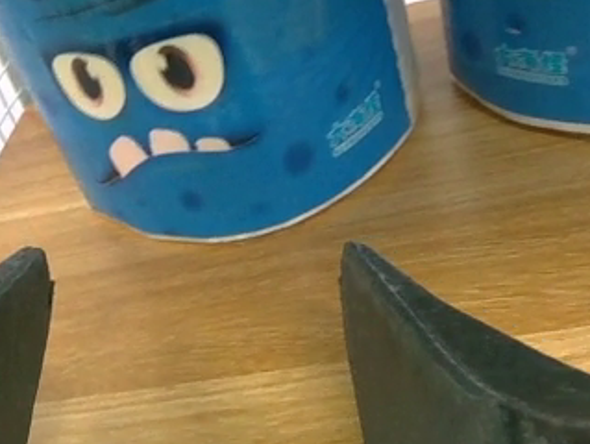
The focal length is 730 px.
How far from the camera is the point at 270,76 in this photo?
6.62 inches

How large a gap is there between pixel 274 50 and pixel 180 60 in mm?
22

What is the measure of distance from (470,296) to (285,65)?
66 mm

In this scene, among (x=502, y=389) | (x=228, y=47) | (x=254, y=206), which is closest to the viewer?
(x=502, y=389)

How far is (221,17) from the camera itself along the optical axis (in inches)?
6.17

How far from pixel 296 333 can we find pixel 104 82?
0.242 ft

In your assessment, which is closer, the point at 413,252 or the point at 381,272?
the point at 381,272

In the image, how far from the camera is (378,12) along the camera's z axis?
0.183 metres

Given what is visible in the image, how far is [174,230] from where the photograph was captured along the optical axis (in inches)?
7.64

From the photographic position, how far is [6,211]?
22.8 cm

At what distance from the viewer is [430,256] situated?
172 millimetres

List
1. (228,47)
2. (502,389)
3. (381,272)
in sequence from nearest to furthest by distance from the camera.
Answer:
1. (502,389)
2. (381,272)
3. (228,47)

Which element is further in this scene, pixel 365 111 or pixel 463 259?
pixel 365 111

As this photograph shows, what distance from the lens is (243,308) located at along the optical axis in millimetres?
172

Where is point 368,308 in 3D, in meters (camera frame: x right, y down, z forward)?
(0.010, 0.012, 0.108)

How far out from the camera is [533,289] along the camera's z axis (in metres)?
0.158

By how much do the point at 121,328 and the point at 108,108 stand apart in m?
0.054

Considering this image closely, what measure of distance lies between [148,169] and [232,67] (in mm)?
37

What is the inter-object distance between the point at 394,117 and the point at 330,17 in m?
0.040

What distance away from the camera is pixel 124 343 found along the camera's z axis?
172mm

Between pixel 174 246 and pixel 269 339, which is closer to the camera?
pixel 269 339

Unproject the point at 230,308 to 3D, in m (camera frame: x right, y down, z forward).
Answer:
(-0.016, 0.020, 0.173)

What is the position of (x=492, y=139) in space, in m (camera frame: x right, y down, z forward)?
(0.053, -0.022, 0.200)
